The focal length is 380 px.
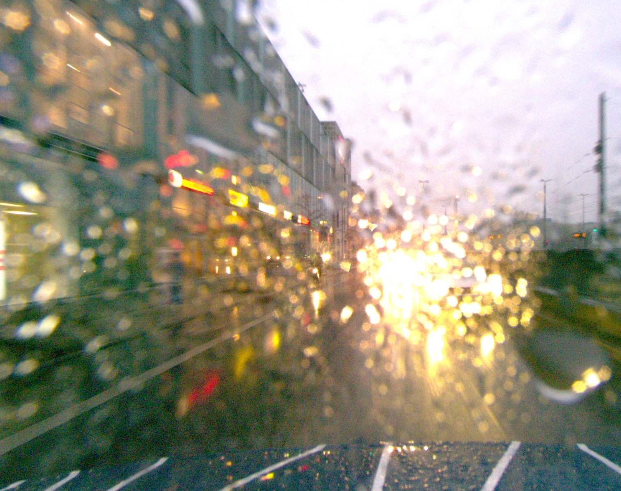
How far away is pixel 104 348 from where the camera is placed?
26.0ft

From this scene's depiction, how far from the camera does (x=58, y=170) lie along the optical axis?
301 inches

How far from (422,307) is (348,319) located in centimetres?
217

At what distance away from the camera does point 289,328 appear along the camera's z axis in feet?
28.3

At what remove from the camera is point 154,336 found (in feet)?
28.9

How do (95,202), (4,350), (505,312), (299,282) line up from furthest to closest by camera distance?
(299,282)
(95,202)
(505,312)
(4,350)

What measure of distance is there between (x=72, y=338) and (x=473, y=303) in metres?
8.28

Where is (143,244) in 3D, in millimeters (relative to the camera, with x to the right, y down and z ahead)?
(-6057, -32, 16081)

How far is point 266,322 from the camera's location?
32.1ft

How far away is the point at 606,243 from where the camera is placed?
17161 mm

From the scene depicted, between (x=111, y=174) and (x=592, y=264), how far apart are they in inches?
579

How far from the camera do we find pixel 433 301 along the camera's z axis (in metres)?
9.49

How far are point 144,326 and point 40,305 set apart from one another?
4.06 meters

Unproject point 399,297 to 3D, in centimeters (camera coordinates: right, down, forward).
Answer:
(335, 193, 1336)

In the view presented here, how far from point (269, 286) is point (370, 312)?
260 inches

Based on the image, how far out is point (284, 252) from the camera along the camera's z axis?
107 feet

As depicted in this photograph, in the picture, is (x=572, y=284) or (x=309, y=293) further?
(x=309, y=293)

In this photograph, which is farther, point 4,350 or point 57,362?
point 57,362

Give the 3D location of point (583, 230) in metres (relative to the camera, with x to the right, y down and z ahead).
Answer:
(39.47, -2.23, 47.33)

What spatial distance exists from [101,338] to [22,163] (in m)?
3.64

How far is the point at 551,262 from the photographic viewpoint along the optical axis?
306 inches

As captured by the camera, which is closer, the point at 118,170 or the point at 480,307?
the point at 480,307

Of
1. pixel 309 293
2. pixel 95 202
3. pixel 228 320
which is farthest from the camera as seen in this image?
pixel 309 293
